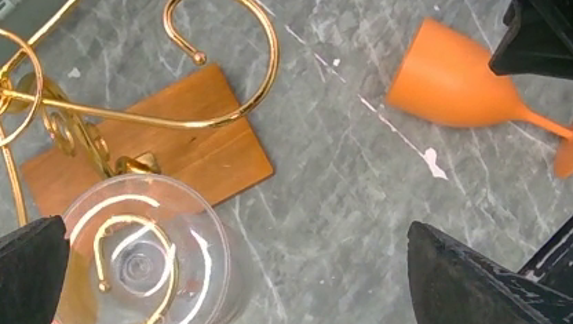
[request] Guess how far pixel (546, 219) is from the lens. A rough figure will do.
[reply] Roughly 55 centimeters from the viewpoint.
[request] Relative to the camera, is pixel (272, 104) farther off than pixel (127, 270)? (Y/N)
[reply] Y.
[request] How far away from the viewer does pixel (327, 182) sit? A rough figure will do.
[reply] Close to 56 centimeters.
[request] Distance from pixel (327, 182) to pixel (462, 312)? A rough figure will do.
[reply] The distance is about 45 centimeters.
[request] From the camera's point of view, is pixel (462, 312) or pixel (64, 72) farther away?
[reply] That's pixel (64, 72).
[request] What's the distance to pixel (233, 167) from the camera position? A rough figure will do.
[reply] I'd estimate 55 centimeters.
[request] Pixel (233, 167) from pixel (272, 104), distance? A rough figure will do.
[reply] I'd say 8 centimeters.
[request] What's the length of the vector from pixel (546, 219) to pixel (127, 270)? A rough figure will do.
[reply] That's roughly 45 centimeters.
